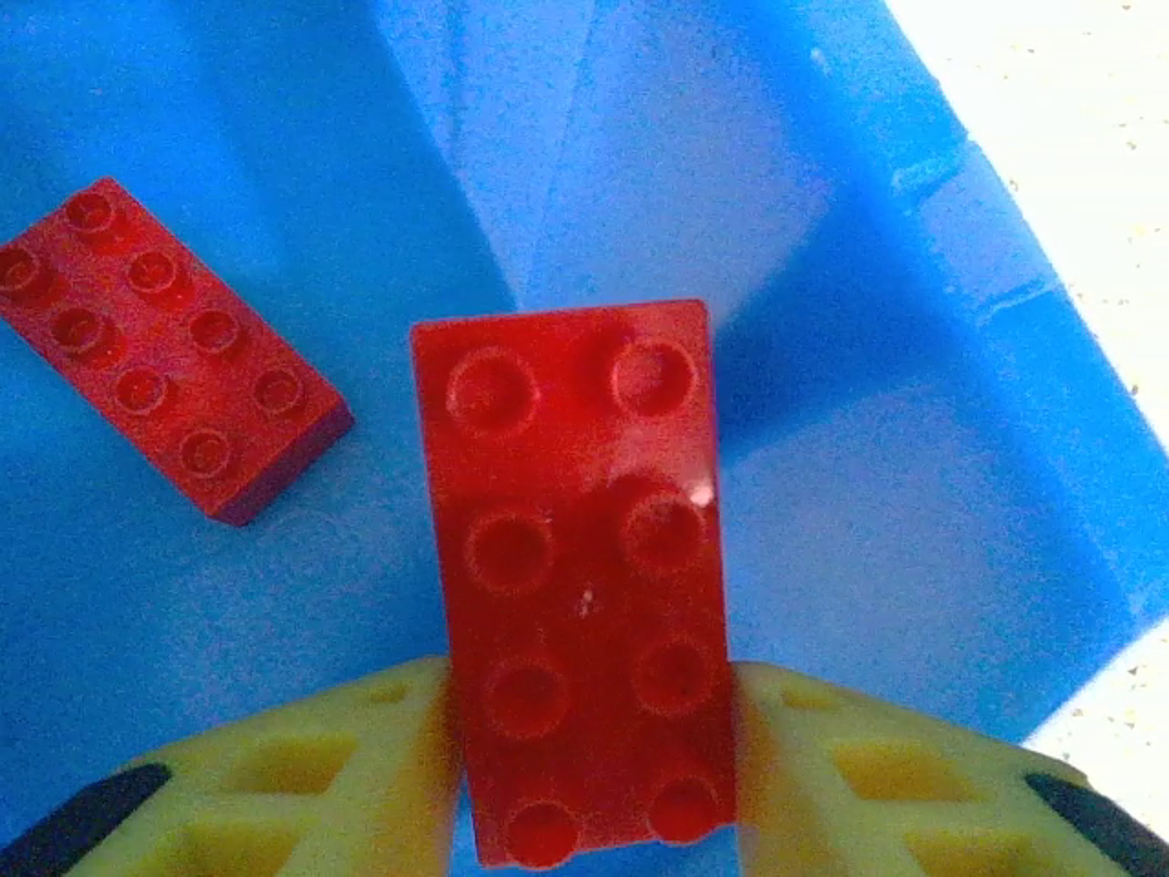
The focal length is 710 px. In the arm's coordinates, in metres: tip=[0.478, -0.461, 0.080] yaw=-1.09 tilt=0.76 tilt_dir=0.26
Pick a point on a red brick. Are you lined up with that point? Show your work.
Red brick: at (585, 549)
Where the gripper would land if lowered vertically: (594, 698)
Error right in the image ≈ -0.004 m
Error up in the image ≈ 0.018 m
Image right, in the arm's axes = (cos(yaw), sin(yaw)) = (cos(-1.09), sin(-1.09)) = (0.462, -0.887)
Image up, in the arm's axes = (-sin(yaw), cos(yaw)) = (0.887, 0.462)
Move = error right · image right + error up · image up = -0.004 · (0.462, -0.887) + 0.018 · (0.887, 0.462) = (0.014, 0.012) m
Goal = tip + move = (0.478, -0.461) + (0.014, 0.012) = (0.492, -0.449) m
Length of the move = √(0.014² + 0.012²) = 0.018 m
Lined up (within 0.02 m)? 0.018 < 0.02, so yes
